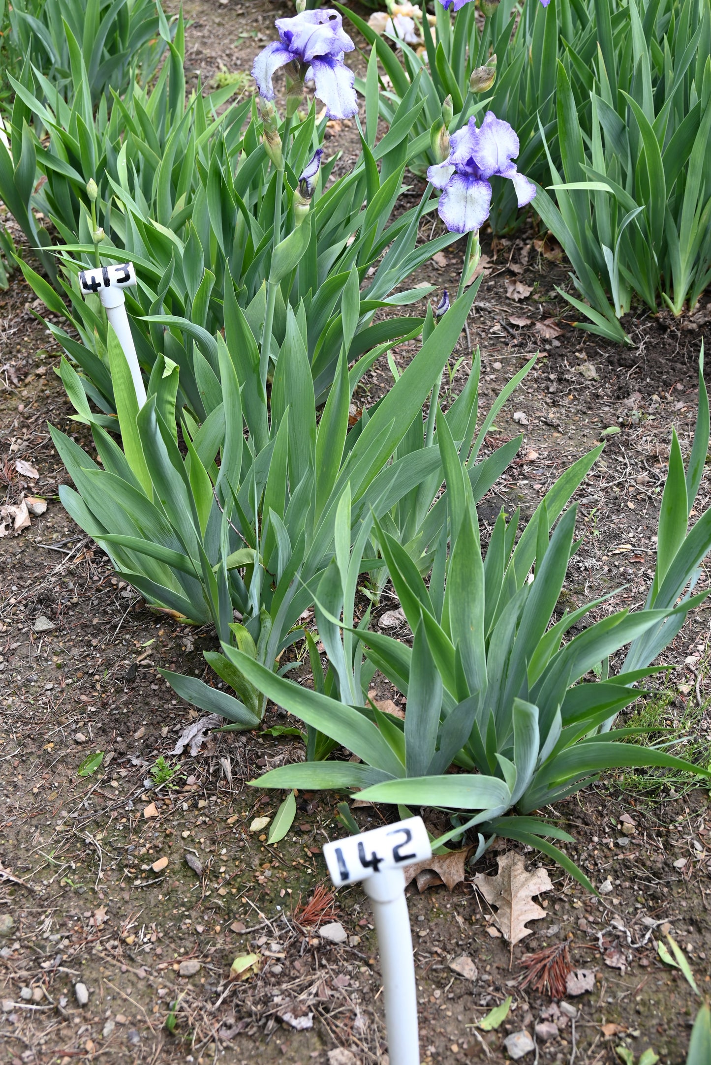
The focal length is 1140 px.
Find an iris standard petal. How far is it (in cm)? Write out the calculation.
Location: (315, 34)
Opposite edges: (277, 29), (350, 39)
Span in the image = √((350 − 277)² + (39 − 29)²) = 74 px
Physical span ≈ 8.3 cm
Distance = focal length × physical span ÷ span in the image = 1140 × 8.3 ÷ 74 = 127.9 cm
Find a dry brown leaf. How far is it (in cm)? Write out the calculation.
Location: (514, 895)
Opposite edges: (510, 851), (518, 940)
Span in the image = √((518 − 510)² + (940 − 851)²) = 89 px
Physical span ≈ 9.3 cm
Distance = focal length × physical span ÷ span in the image = 1140 × 9.3 ÷ 89 = 119.1 cm
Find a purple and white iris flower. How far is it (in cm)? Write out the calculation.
Location: (477, 172)
Opposite edges: (449, 230), (502, 120)
Span in the image = √((502 − 449)² + (230 − 120)²) = 122 px
Physical span ≈ 13.7 cm
Distance = focal length × physical span ÷ span in the image = 1140 × 13.7 ÷ 122 = 128.0 cm
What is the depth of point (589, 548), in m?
1.55
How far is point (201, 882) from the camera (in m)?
1.21
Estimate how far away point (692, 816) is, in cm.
124.3
